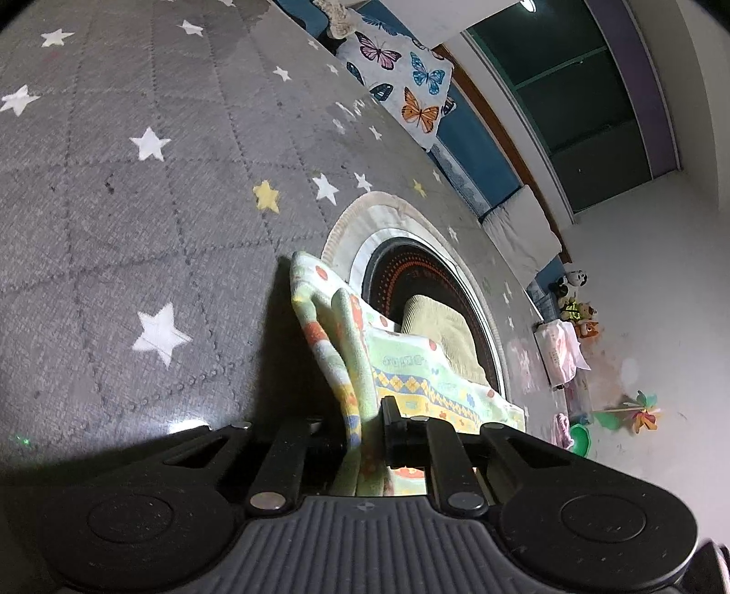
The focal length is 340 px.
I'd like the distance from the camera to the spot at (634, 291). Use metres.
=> 1.984
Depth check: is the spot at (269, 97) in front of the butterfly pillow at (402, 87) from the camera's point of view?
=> yes
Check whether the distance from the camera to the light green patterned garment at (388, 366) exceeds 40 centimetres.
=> no
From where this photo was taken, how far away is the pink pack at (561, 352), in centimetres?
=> 60.0
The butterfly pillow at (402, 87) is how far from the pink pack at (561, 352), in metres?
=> 1.201
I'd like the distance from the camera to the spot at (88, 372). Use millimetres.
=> 88
